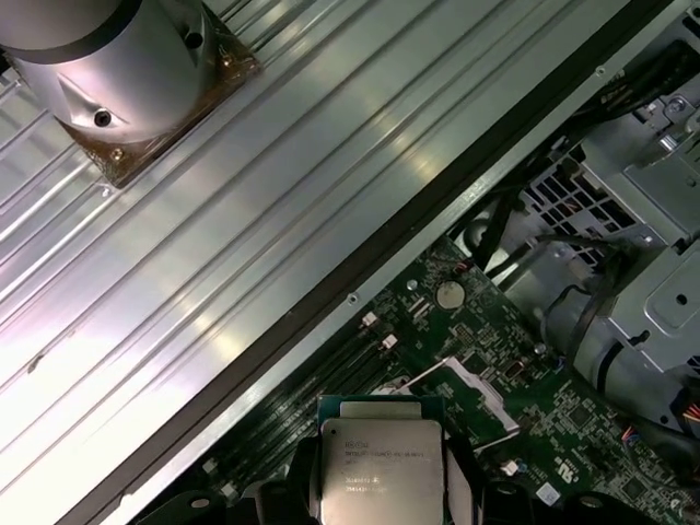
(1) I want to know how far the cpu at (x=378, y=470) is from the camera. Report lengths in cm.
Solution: 15.0 centimeters.
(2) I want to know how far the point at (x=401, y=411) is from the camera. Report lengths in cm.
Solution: 16.5 centimeters.
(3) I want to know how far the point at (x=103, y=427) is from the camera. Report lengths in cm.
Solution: 34.2 centimeters.
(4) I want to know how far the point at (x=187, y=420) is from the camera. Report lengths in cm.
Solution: 16.4 centimeters.
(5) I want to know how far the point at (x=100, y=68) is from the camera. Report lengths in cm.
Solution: 28.3 centimeters.
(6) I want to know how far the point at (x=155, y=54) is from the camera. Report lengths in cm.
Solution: 29.8 centimeters.
